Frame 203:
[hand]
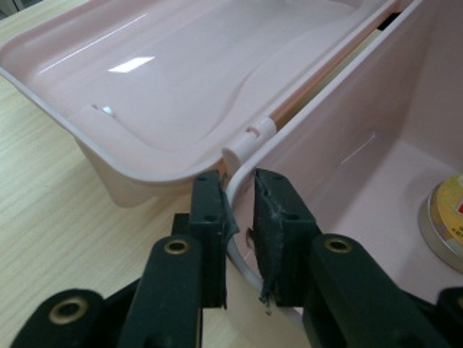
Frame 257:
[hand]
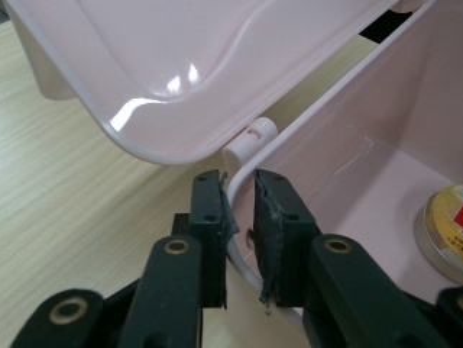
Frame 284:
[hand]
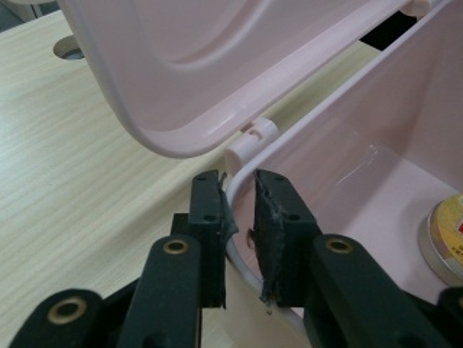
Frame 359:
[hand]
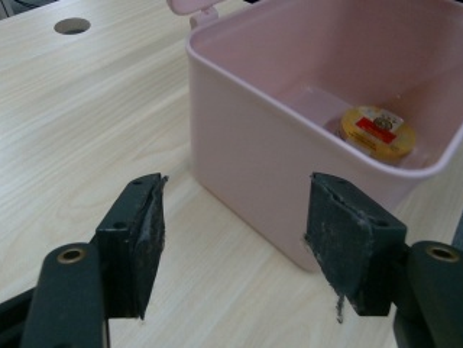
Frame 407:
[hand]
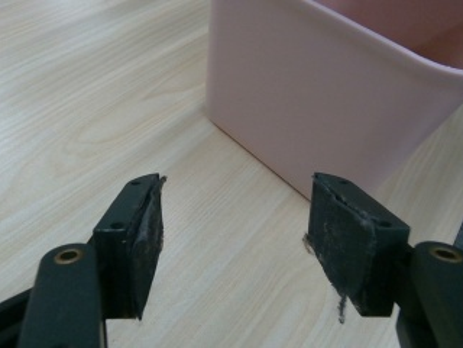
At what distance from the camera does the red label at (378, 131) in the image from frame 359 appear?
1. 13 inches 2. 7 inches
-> 1
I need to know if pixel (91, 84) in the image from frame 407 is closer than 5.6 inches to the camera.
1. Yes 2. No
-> 2
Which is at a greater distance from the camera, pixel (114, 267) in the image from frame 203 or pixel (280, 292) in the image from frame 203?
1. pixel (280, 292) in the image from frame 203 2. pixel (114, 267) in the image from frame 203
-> 2
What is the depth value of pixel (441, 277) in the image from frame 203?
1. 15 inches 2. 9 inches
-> 2
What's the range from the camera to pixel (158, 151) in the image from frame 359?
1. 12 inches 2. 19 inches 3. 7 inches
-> 1
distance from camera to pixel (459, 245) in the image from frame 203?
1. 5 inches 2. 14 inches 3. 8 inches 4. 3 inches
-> 3
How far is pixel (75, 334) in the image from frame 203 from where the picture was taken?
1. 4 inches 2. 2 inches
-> 2
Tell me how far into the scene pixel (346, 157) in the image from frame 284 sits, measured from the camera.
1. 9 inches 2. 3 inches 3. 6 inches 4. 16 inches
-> 1
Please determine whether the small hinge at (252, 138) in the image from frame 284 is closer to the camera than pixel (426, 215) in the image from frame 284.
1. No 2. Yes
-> 2
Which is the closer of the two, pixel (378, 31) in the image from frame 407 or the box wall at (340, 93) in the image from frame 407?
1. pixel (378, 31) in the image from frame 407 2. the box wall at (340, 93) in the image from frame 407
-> 2
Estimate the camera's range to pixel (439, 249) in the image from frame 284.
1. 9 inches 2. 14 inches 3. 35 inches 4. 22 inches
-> 1
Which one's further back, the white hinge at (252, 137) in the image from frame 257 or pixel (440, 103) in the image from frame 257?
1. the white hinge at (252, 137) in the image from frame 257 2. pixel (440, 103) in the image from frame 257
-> 2
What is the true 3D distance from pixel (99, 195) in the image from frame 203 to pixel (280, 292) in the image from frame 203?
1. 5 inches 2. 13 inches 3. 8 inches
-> 3
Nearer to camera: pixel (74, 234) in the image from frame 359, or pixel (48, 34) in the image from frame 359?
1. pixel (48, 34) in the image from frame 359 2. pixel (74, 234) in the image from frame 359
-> 2
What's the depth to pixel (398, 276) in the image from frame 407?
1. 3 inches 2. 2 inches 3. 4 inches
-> 1
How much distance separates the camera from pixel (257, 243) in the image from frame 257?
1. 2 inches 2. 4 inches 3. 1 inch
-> 2
